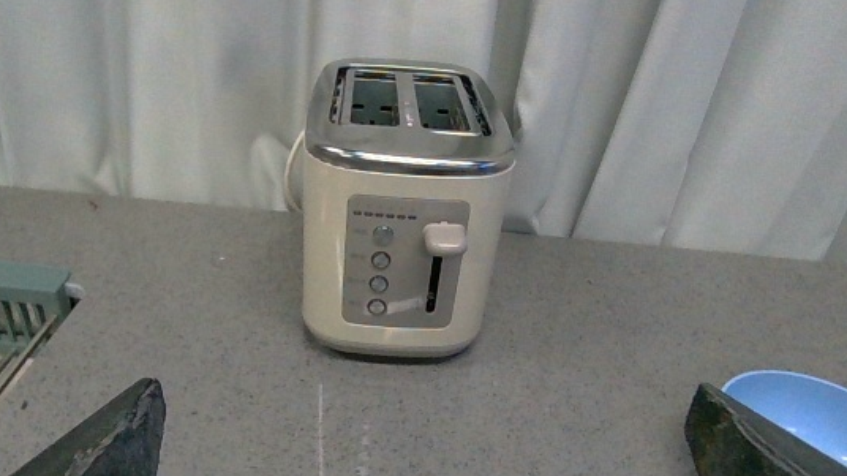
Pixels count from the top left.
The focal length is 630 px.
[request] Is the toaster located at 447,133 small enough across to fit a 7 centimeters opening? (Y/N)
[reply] N
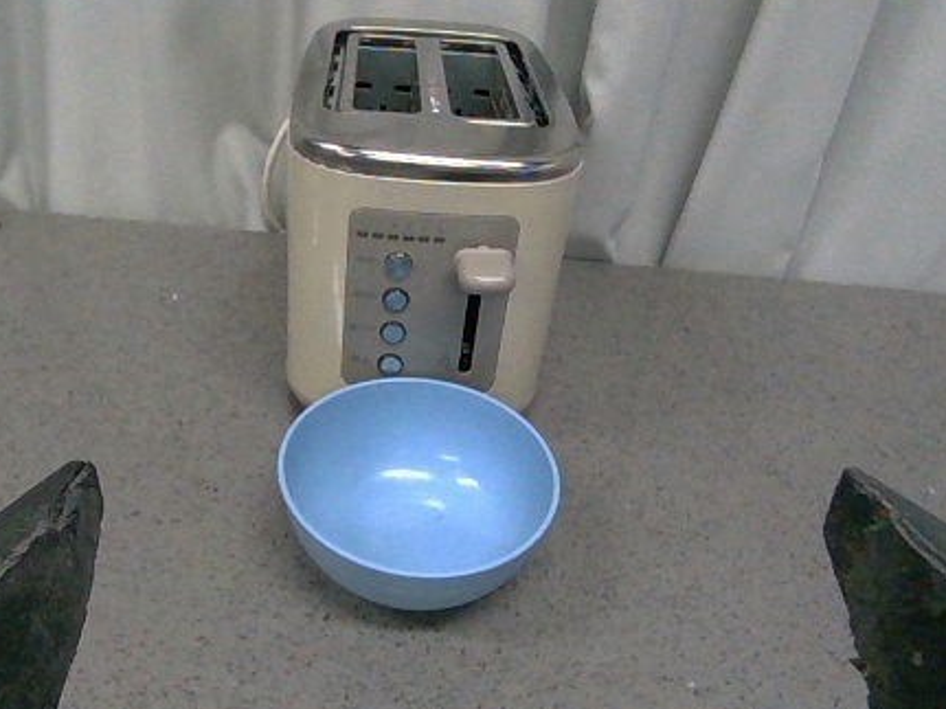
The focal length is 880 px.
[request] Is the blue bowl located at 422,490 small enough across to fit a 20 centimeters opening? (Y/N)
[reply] Y
